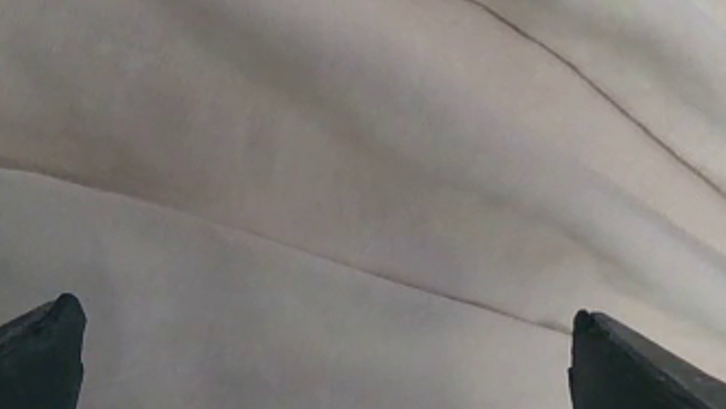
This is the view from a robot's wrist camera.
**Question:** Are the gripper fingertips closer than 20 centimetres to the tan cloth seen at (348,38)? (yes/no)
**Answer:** yes

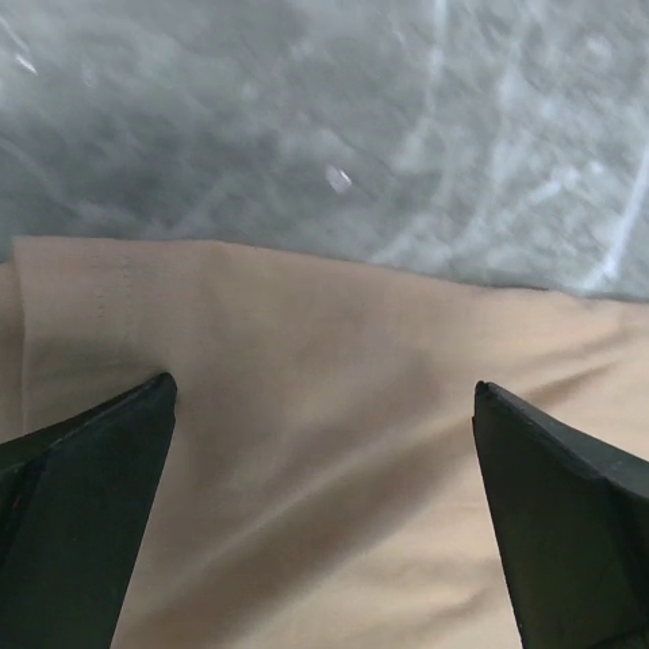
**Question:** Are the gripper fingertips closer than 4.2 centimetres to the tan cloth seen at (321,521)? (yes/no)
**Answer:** no

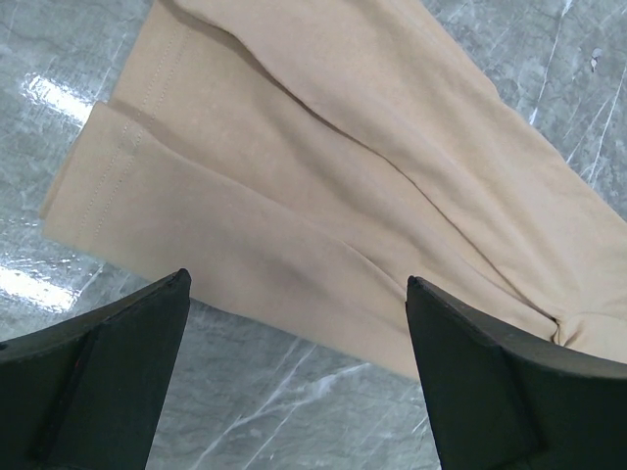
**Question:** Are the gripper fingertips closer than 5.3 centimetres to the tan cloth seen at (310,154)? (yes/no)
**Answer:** no

